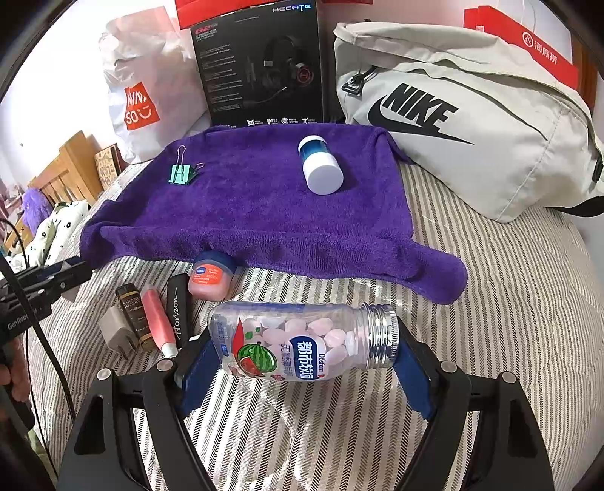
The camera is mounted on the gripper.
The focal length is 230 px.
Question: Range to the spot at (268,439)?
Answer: Maybe 10.4 cm.

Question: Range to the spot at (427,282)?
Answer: Maybe 14.3 cm.

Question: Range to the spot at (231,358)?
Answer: Maybe 9.3 cm.

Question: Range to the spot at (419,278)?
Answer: Maybe 14.5 cm.

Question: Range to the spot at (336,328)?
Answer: Maybe 9.1 cm.

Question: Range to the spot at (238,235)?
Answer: Maybe 15.5 cm.

